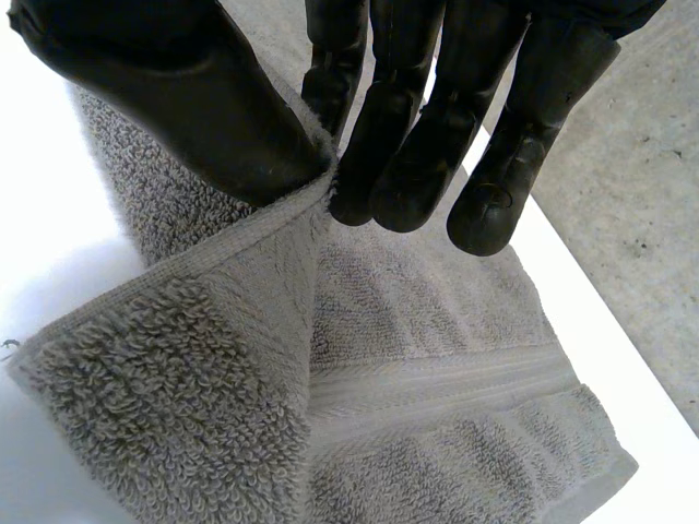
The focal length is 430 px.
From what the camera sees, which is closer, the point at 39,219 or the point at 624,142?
the point at 39,219

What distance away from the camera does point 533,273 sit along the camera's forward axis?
505mm

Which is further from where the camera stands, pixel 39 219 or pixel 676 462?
pixel 676 462

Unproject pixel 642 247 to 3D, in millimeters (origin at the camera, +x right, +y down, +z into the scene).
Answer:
(379, -14, 545)

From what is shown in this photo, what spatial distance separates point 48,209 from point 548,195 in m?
0.600

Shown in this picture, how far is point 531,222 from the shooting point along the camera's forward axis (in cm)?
57.7

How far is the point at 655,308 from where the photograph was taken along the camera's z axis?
0.536m

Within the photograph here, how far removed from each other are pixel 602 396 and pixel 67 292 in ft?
1.620

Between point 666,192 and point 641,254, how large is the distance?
0.081 meters

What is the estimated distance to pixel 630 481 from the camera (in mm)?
408

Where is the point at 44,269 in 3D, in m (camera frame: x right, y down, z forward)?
(-0.160, 0.006, 0.226)

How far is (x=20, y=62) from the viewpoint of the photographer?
0.908 ft

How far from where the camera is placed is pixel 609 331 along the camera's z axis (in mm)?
535

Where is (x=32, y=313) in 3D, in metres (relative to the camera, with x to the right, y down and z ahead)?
(-0.158, 0.028, 0.215)

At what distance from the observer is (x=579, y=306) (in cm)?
52.5

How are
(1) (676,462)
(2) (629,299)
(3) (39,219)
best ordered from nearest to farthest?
(3) (39,219) → (1) (676,462) → (2) (629,299)

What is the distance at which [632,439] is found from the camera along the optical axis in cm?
44.2

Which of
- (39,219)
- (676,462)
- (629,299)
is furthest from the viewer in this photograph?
(629,299)

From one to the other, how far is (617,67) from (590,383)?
41.1cm

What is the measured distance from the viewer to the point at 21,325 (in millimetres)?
212

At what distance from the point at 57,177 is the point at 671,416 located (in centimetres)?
65.4
